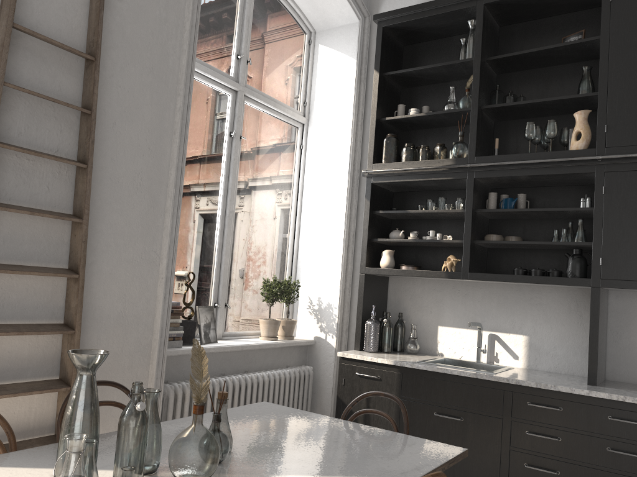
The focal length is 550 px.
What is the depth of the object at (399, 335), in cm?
430.8
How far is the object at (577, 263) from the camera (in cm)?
349.1
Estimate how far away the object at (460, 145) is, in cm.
395.0
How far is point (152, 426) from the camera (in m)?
1.707
